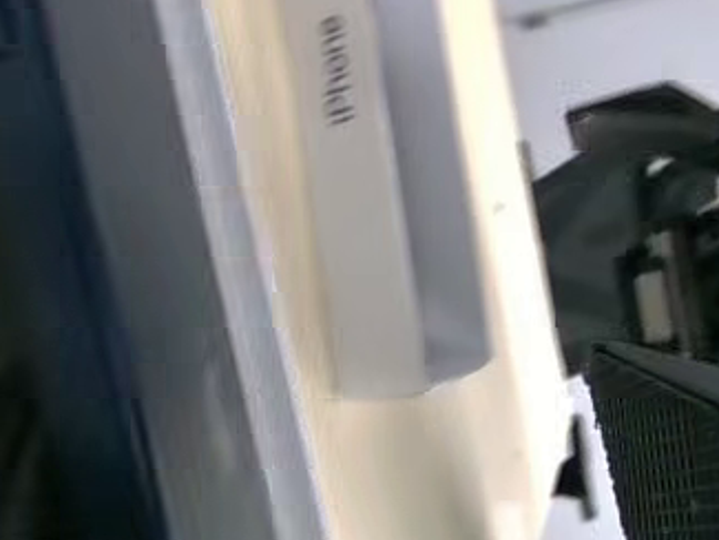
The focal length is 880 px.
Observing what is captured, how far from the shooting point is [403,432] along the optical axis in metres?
0.32

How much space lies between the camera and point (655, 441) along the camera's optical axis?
8.7cm

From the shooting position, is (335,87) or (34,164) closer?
(34,164)

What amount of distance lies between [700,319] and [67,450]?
224 millimetres

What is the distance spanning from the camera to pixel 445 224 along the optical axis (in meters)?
0.37

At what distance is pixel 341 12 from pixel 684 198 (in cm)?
12.3

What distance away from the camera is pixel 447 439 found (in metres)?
0.37

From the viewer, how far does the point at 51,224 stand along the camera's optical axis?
67 mm

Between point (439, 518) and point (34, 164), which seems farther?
point (439, 518)

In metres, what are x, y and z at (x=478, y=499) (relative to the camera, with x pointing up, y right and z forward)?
(-0.104, 0.053, 0.397)

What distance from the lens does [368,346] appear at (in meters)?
0.29

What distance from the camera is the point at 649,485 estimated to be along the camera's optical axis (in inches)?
3.49

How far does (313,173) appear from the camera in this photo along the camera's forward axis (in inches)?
11.18

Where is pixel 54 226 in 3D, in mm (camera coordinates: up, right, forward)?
(3, -24, 67)

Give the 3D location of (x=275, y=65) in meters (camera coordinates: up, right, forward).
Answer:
(0.065, -0.027, 0.275)

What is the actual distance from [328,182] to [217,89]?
0.09 meters

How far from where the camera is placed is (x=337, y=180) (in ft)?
0.94

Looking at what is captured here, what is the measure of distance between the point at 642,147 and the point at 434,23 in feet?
0.56

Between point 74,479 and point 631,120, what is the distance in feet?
0.64
